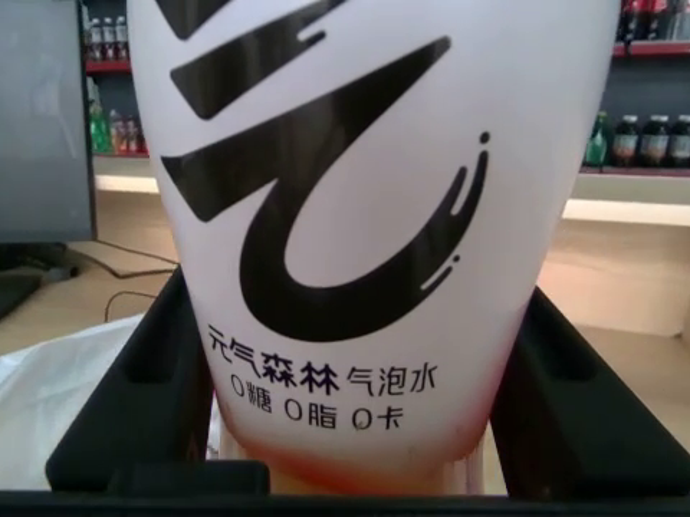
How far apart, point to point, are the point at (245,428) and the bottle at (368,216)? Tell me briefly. That's roughly 4.9 centimeters.
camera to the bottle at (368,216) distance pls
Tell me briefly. The bottle at (368,216) sits about 5.7 centimeters away.
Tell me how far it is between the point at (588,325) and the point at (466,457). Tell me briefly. About 56.0 centimeters, straight-line.
